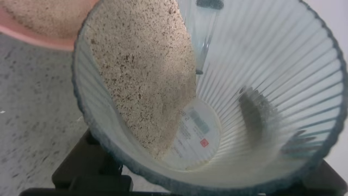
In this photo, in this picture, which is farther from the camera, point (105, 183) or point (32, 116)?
point (32, 116)

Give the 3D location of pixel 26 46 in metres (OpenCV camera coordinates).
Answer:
(-0.132, -0.048, 0.158)

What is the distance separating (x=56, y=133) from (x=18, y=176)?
46 mm

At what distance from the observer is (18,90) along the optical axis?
15.6 centimetres

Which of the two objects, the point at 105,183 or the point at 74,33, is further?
the point at 74,33

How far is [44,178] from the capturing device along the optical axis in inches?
6.97

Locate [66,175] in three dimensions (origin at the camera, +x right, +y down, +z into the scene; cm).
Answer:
(-4.1, 2.9, 6.7)

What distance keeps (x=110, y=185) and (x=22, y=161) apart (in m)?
0.154

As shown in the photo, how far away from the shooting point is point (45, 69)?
0.171 metres

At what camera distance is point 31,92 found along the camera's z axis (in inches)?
6.44

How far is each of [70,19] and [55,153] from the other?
13.4cm

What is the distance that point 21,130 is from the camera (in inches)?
6.29

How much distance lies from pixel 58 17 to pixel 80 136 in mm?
126

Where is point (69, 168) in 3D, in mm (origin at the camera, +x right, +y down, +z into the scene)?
(-41, 27, 69)

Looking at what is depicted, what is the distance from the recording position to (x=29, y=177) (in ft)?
0.548

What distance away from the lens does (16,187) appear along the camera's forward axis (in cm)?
16.0

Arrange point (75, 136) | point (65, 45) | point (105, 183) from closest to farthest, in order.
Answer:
point (105, 183), point (65, 45), point (75, 136)

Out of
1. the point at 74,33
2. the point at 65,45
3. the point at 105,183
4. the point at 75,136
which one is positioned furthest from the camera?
the point at 75,136

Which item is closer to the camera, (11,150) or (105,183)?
(105,183)

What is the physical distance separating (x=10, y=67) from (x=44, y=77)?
0.082ft

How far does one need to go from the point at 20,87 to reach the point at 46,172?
88 millimetres

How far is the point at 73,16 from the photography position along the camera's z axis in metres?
0.154

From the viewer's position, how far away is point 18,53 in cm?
15.4
